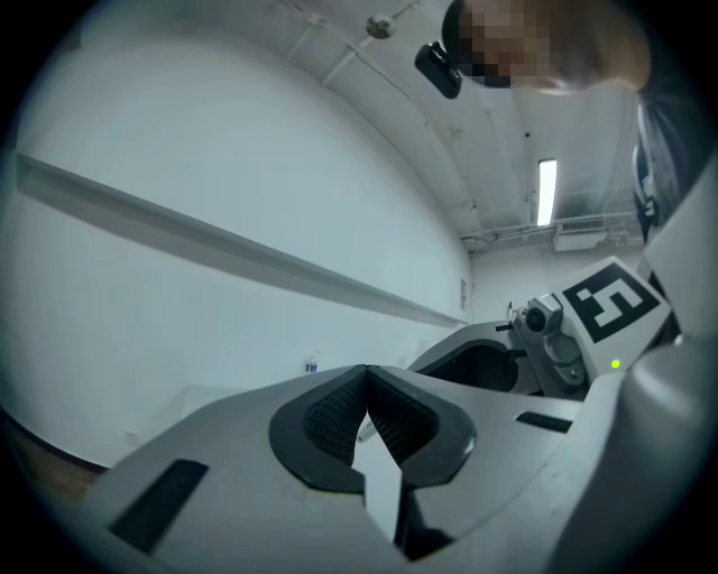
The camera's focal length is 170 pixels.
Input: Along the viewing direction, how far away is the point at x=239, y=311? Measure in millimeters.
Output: 622 millimeters
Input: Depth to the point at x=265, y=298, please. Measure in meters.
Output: 0.698 meters
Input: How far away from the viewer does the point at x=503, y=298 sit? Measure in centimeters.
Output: 235.6 centimeters
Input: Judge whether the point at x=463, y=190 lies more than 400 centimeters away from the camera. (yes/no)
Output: No
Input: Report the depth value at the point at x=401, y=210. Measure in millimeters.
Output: 1283 millimeters
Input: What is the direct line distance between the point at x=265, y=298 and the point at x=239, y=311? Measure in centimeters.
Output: 12.4 centimeters
